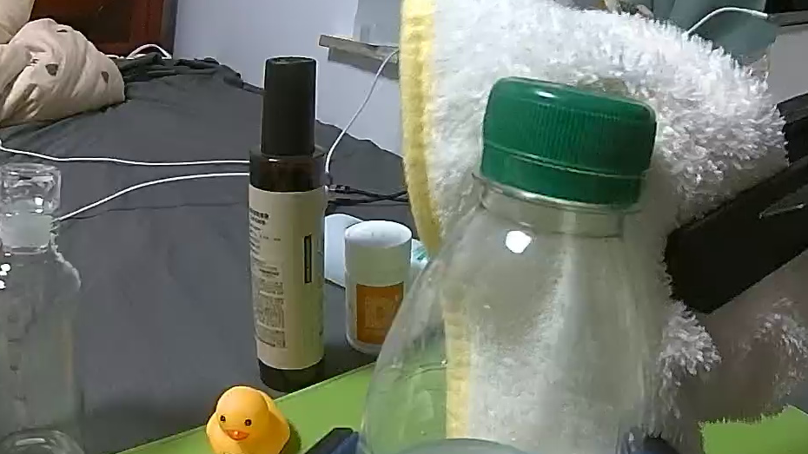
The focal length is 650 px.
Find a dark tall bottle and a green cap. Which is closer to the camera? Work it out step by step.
Dark tall bottle: pixel (287, 227), depth: about 35.1 cm
Green cap: pixel (569, 140), depth: about 10.8 cm
Comparison: 10.8 < 35.1
Answer: green cap
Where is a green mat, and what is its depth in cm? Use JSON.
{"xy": [769, 452], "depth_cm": 40.5}
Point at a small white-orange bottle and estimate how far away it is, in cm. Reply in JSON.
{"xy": [378, 295], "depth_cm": 43.1}
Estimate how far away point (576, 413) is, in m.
0.115
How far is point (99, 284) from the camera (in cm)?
45.8
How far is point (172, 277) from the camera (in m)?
0.494
